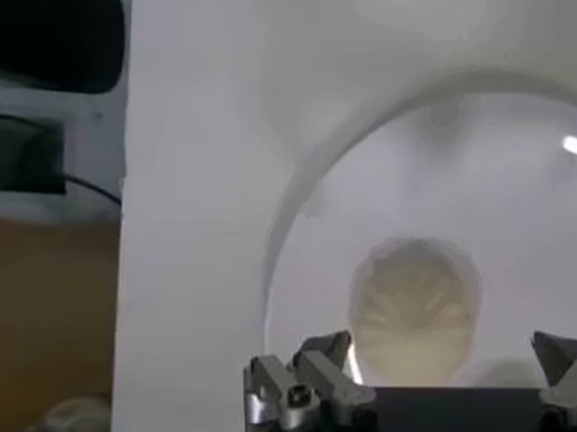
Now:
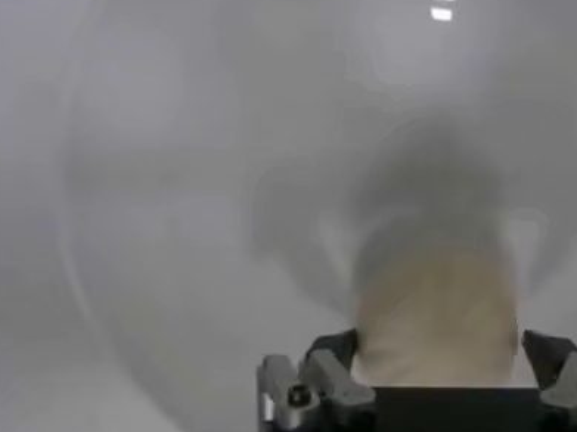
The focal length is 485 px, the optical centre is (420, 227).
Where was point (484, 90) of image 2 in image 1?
[552, 266]
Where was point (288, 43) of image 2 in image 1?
[414, 235]
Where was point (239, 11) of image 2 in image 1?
[383, 214]
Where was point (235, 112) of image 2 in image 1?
[375, 284]
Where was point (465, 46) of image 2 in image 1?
[539, 235]
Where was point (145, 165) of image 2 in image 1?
[314, 322]
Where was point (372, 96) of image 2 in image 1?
[471, 272]
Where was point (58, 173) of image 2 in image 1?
[253, 324]
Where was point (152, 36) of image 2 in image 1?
[325, 235]
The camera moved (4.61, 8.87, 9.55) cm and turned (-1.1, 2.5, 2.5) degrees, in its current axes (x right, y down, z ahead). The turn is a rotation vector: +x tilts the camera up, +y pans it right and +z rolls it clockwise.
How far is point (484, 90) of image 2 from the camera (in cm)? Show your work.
Match in image 1: (552, 266)
Lens distortion: small
Corrected for the turn = (552, 266) rotated by (1.1, -2.5, -2.5) degrees = (531, 251)
Disparity in y = 251 - 90 = 161 px
Pixels from centre = 251 - 227 = 24 px
Depth = (focal length * move down - pixels from centre * move ahead) / disparity = (485 * 8.87 - 24 * 9.55) / 161 = (4301.95 - 229.2) / 161 = 4072.75 / 161 = 25.3 cm
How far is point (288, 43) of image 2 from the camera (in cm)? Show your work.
Match in image 1: (414, 235)
Lens distortion: small
Corrected for the turn = (414, 235) rotated by (1.1, -2.5, -2.5) degrees = (393, 226)
Disparity in y = 226 - 43 = 183 px
Pixels from centre = 226 - 227 = -1 px
Depth = (focal length * move down - pixels from centre * move ahead) / disparity = (485 * 8.87 - (-1) * 9.55) / 183 = (4301.95 - (-9.55)) / 183 = 4311.5 / 183 = 23.6 cm
